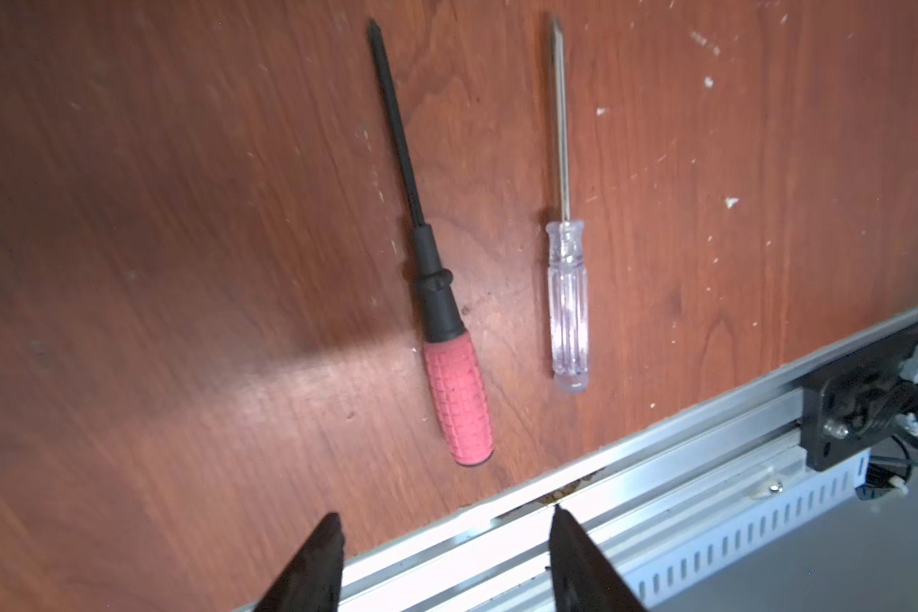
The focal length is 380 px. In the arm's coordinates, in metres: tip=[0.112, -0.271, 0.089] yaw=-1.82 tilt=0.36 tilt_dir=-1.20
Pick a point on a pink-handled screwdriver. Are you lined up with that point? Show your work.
Pink-handled screwdriver: at (438, 311)
Spot straight below the gripper: (399, 377)
Gap right in the picture ≈ 0.014 m
Gap up in the picture ≈ 0.031 m
Picture right, in the arm's axes = (cos(yaw), sin(yaw)) = (cos(-1.82), sin(-1.82)) = (-0.247, -0.969)
Picture up, in the arm's axes = (-sin(yaw), cos(yaw)) = (0.969, -0.247)
Move = gap right · picture right + gap up · picture up = 0.014 · (-0.247, -0.969) + 0.031 · (0.969, -0.247) = (0.027, -0.021) m
New position = tip + move = (0.112, -0.271) + (0.027, -0.021) = (0.139, -0.292) m
Distance to move = √(0.027² + (-0.021)²) = 0.034 m
Lined up (within 0.02 m)? 0.034 ≥ 0.02, so no
